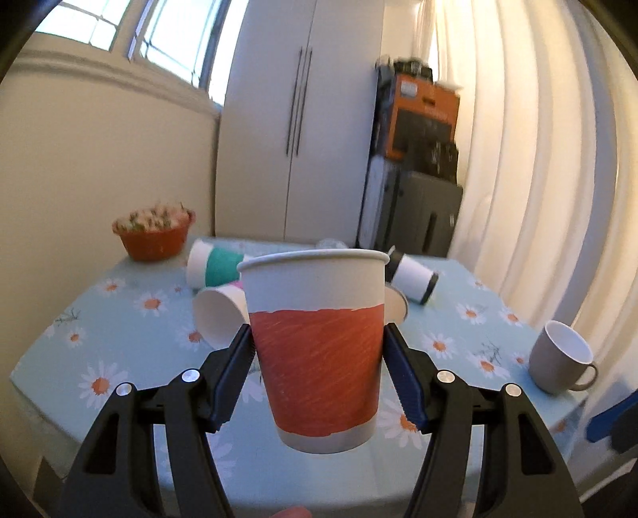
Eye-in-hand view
Check: point [431, 163] nearer than 50cm to camera? (yes/no)
no

Is a daisy-print table visible? (yes/no)
yes

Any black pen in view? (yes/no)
no

Depth check: is the orange-and-white paper cup at [317, 350] in front of point [303, 90] from the camera's point of view? (yes/no)
yes

